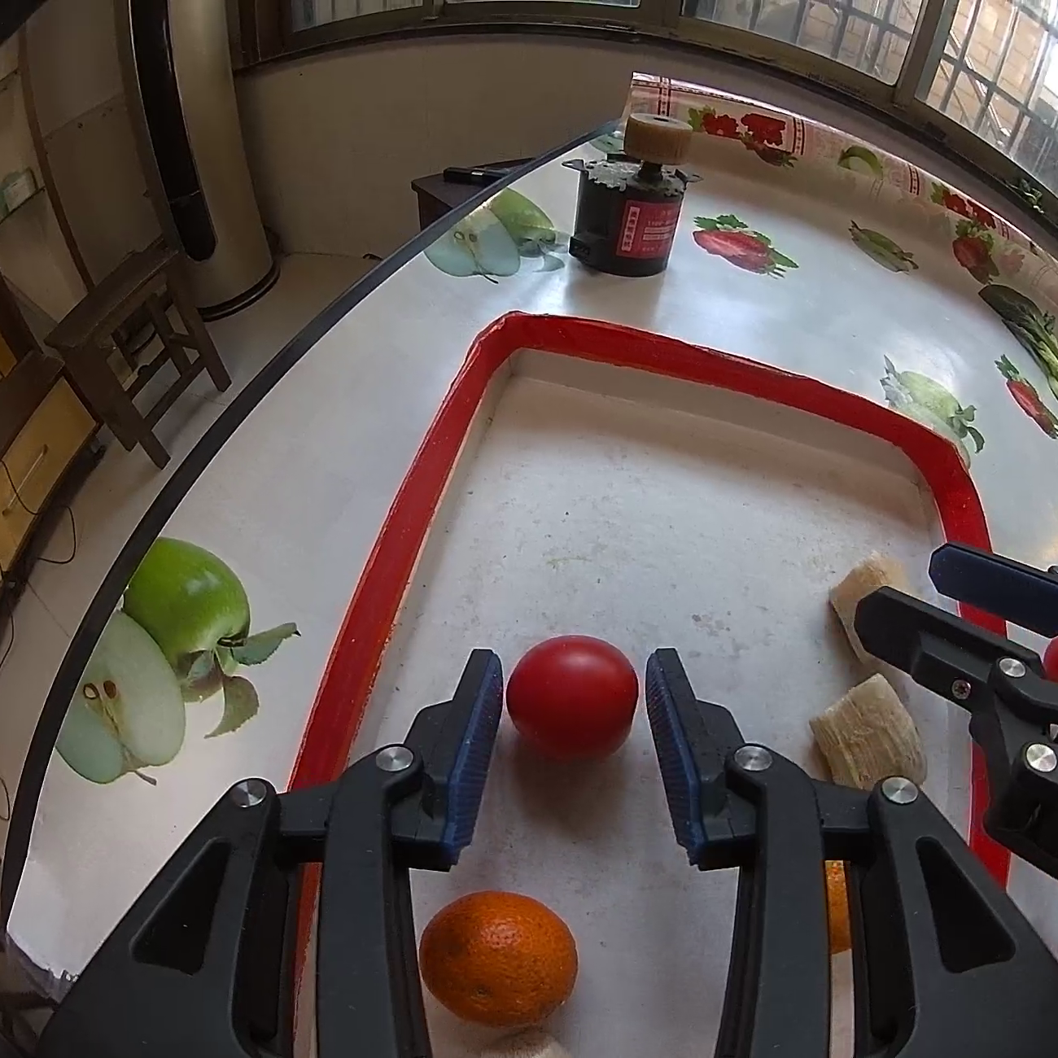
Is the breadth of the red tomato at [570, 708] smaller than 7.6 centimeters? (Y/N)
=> Y
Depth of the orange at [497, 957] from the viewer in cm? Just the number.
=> 7.4
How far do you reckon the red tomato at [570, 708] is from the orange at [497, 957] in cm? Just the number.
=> 6.0
